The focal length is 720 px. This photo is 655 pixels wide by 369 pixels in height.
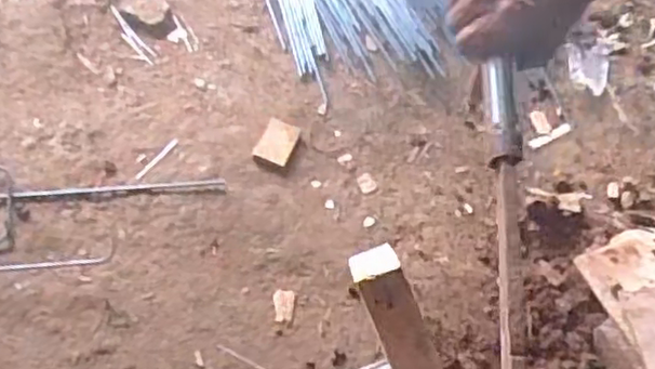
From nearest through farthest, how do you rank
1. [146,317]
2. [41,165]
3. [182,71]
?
[146,317] < [41,165] < [182,71]

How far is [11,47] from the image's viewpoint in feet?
5.137

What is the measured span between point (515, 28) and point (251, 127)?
101.5cm

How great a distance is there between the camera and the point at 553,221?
1397 millimetres

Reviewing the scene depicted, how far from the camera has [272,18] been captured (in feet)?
5.445

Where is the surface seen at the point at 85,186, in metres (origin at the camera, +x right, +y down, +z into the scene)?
(-0.463, 0.004, 1.380)

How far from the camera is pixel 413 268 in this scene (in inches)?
52.90

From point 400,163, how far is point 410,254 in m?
0.209

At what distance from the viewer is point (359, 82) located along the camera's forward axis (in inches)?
62.05

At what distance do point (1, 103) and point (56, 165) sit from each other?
0.660ft

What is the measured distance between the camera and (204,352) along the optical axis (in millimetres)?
1241

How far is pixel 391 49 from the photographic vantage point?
1623mm

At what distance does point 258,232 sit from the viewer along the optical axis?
1.352 metres

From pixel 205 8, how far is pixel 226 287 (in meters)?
0.705

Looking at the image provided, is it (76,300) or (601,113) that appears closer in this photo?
(76,300)

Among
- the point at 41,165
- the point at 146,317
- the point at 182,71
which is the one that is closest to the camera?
the point at 146,317

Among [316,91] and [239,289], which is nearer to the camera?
[239,289]

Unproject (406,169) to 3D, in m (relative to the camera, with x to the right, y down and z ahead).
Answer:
(0.164, -0.031, 1.477)

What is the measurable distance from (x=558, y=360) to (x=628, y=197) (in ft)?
1.334

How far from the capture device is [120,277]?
1.308 m

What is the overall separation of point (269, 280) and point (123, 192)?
0.333m

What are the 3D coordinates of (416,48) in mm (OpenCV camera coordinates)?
(200, -305, 1608)

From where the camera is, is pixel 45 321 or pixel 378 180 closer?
pixel 45 321
